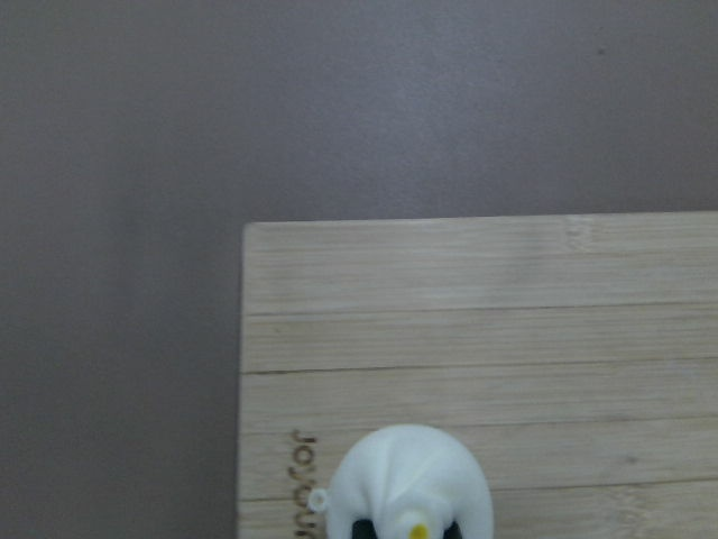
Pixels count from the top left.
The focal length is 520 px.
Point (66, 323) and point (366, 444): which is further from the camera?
I'd go with point (66, 323).
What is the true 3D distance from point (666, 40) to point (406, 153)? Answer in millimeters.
About 162 mm.
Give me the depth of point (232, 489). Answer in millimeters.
Approximately 201 mm.
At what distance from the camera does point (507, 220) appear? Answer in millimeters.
It's 228 mm away.
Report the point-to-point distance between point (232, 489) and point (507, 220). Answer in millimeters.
Estimated: 158 mm.
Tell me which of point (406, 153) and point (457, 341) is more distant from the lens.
My answer is point (406, 153).
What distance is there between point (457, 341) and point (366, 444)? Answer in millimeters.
Somewhere around 61 mm.
